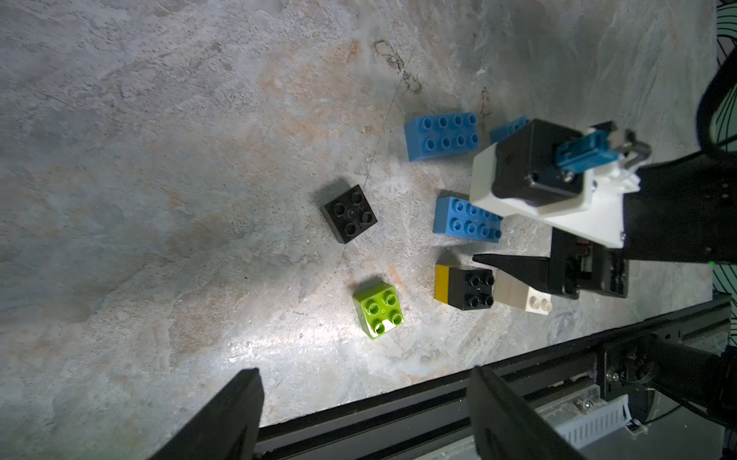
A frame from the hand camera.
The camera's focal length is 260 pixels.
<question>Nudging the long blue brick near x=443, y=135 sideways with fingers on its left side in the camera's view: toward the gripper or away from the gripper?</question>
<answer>away from the gripper</answer>
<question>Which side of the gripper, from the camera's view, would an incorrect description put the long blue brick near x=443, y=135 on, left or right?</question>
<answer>left</answer>
